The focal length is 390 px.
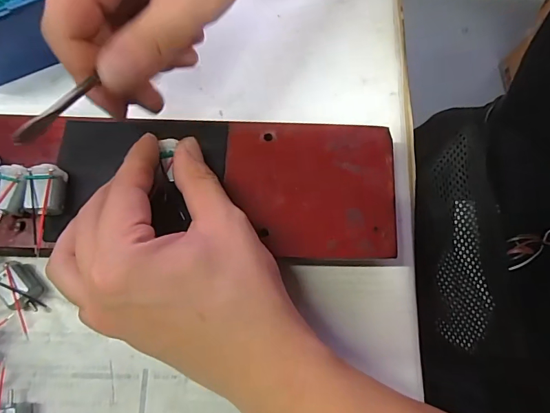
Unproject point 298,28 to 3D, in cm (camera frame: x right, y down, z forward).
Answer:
(1.7, -13.2, 29.7)

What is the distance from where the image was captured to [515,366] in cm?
31.0

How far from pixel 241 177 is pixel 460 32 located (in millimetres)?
1355

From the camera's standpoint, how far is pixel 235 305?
0.159m

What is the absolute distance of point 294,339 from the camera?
6.38 inches

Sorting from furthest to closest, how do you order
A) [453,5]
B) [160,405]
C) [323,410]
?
[453,5]
[160,405]
[323,410]

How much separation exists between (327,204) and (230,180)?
0.058m

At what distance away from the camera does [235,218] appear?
0.185 meters

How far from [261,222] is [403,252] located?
0.308 feet

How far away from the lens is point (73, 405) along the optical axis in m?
0.219

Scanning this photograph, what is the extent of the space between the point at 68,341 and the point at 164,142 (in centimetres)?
13.1

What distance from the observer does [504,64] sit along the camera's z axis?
3.896 ft

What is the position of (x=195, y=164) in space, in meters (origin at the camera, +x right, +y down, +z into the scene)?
(-0.043, -0.022, 0.210)

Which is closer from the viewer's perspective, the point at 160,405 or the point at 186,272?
the point at 186,272

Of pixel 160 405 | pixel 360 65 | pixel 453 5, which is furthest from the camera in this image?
pixel 453 5

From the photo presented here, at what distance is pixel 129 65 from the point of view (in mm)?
170

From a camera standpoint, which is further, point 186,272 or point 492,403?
point 492,403

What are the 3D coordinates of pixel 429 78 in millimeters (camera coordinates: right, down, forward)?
(530, -437, 1369)

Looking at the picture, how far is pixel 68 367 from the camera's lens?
0.226 metres

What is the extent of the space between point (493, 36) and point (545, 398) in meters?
1.333

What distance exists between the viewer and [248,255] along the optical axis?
0.174m

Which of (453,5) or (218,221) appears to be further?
(453,5)

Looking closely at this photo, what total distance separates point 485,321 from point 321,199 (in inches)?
7.06
